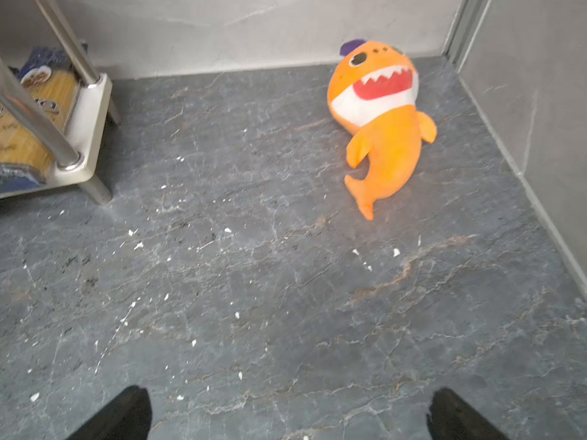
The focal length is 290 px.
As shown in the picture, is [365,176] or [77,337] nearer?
[77,337]

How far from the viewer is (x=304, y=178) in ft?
1.353

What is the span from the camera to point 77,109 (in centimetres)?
40.7

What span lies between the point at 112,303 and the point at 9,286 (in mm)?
135

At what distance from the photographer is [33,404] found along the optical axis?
0.269 m

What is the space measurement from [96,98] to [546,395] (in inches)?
24.28

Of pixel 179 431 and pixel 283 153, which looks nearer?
pixel 179 431

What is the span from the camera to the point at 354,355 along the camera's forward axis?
285mm

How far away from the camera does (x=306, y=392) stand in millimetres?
269

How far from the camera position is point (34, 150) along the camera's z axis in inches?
12.79

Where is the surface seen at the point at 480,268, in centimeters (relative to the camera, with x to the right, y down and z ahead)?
(21.1, 5.2, 33.1)

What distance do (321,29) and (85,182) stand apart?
0.461 meters

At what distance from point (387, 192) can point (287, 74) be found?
0.312 metres

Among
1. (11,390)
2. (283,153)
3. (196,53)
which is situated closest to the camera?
(11,390)

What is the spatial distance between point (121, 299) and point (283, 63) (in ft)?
1.583

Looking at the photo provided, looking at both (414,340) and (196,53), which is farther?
(196,53)

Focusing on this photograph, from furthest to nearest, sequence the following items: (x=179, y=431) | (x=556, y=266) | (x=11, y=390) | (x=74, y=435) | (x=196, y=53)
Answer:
1. (x=196, y=53)
2. (x=556, y=266)
3. (x=11, y=390)
4. (x=179, y=431)
5. (x=74, y=435)

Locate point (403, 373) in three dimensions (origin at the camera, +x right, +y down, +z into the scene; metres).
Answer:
(0.106, 0.139, 0.276)

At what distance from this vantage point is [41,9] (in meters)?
0.361

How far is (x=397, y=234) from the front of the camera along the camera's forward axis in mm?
357

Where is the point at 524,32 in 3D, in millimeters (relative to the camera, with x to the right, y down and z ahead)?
(340, -258, 447)

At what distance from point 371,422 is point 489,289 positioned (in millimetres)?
186

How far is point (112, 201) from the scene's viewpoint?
40.2cm
